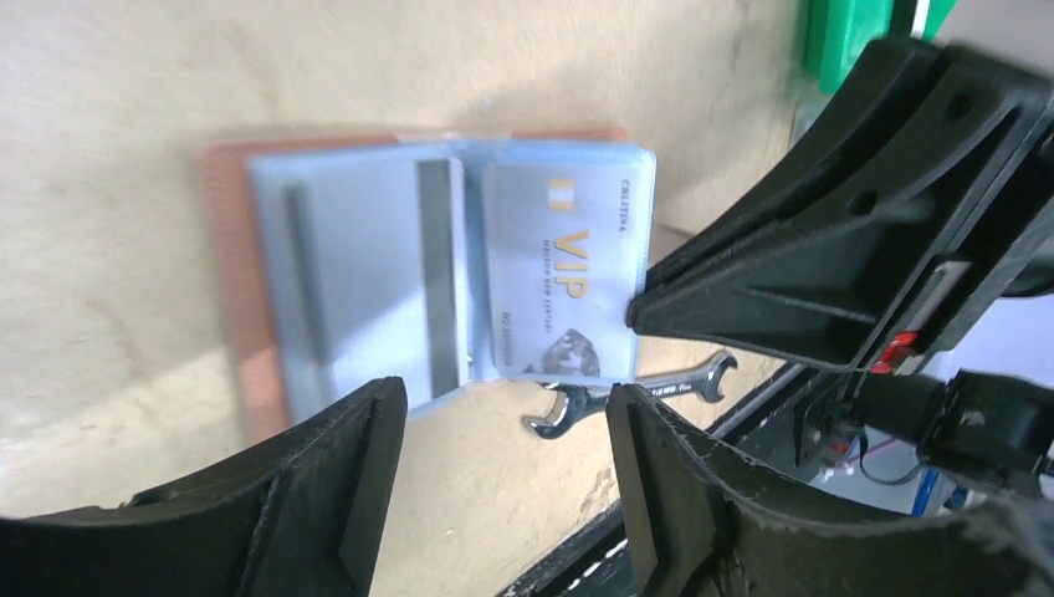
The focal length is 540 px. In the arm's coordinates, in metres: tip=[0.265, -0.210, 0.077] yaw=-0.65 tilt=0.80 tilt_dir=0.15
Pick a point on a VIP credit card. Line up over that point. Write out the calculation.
VIP credit card: at (561, 268)
Going straight down, the gripper lands at: (423, 333)
Offset right in the picture: about 0.044 m
Offset up in the picture: about 0.022 m
Picture right, in the arm's axes = (cos(yaw), sin(yaw)) = (cos(-0.65), sin(-0.65)) = (0.796, -0.605)
Picture up, in the arm's axes = (-sin(yaw), cos(yaw)) = (0.605, 0.796)
Move = offset right * picture right + offset up * picture up = 0.044 * (0.796, -0.605) + 0.022 * (0.605, 0.796) = (0.048, -0.009) m
New position = tip + move = (0.265, -0.210) + (0.048, -0.009) = (0.313, -0.219) m
Length of the move = sqrt(0.048^2 + (-0.009)^2) = 0.049 m
Lined up to begin with (within 0.02 m)? 0.049 >= 0.02, so no
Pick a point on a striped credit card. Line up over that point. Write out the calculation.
Striped credit card: at (373, 261)
Going straight down, the gripper lands at: (423, 333)
Offset right in the picture: about -0.017 m
Offset up in the picture: about 0.029 m
Picture right, in the arm's axes = (cos(yaw), sin(yaw)) = (cos(-0.65), sin(-0.65)) = (0.796, -0.605)
Picture up, in the arm's axes = (-sin(yaw), cos(yaw)) = (0.605, 0.796)
Move = offset right * picture right + offset up * picture up = -0.017 * (0.796, -0.605) + 0.029 * (0.605, 0.796) = (0.004, 0.033) m
New position = tip + move = (0.265, -0.210) + (0.004, 0.033) = (0.269, -0.177) m
Length of the move = sqrt(0.004^2 + 0.033^2) = 0.033 m
Lined up to begin with (within 0.02 m)? 0.033 >= 0.02, so no
